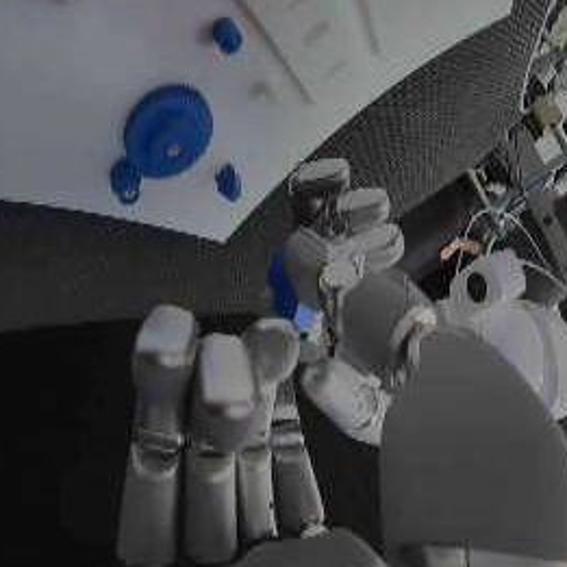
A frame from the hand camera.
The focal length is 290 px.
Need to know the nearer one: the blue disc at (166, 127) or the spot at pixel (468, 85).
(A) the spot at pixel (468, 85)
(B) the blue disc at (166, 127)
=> (B) the blue disc at (166, 127)
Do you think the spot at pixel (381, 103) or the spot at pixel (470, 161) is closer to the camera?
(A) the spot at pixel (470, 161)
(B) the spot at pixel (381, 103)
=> (B) the spot at pixel (381, 103)
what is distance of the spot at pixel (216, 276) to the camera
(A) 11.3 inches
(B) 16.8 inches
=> (B) 16.8 inches
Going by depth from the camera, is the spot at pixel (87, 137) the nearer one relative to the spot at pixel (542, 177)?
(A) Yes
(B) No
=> (A) Yes
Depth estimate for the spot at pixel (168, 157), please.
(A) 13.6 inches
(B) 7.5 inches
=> (B) 7.5 inches
